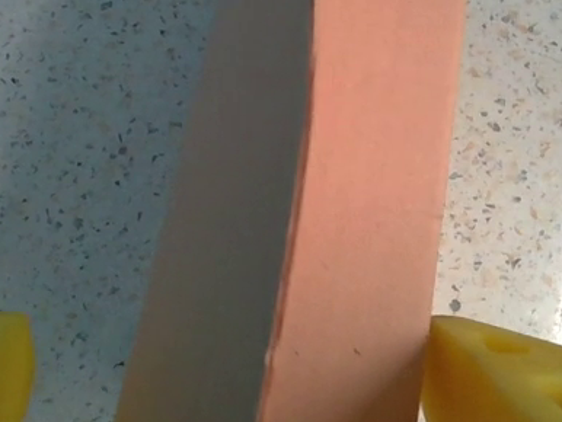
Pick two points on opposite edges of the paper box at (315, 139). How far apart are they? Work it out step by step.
True size ~ 4.6 cm
Edges: (188, 123), (448, 156)
Size in the image = sqrt((448 - 188)**2 + (156 - 123)**2) = 262 px
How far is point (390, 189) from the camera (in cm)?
8.7
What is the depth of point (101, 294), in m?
0.185
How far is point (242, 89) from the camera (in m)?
0.099
